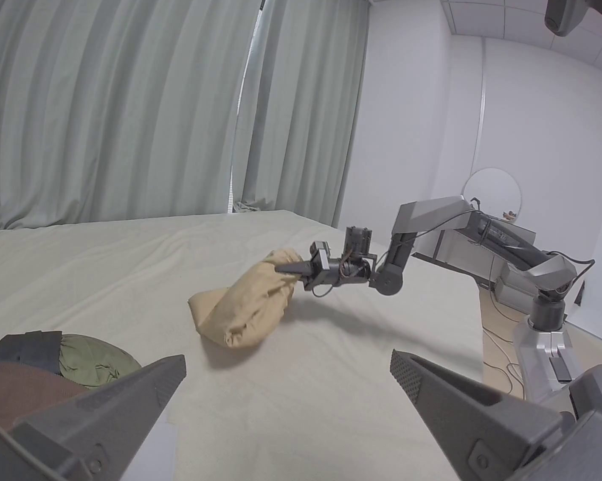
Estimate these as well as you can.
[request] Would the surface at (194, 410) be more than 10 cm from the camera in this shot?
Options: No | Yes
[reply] Yes
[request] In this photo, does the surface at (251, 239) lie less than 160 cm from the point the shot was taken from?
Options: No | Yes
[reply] Yes
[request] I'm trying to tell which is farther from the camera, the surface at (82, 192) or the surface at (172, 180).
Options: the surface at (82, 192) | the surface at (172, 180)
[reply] the surface at (172, 180)
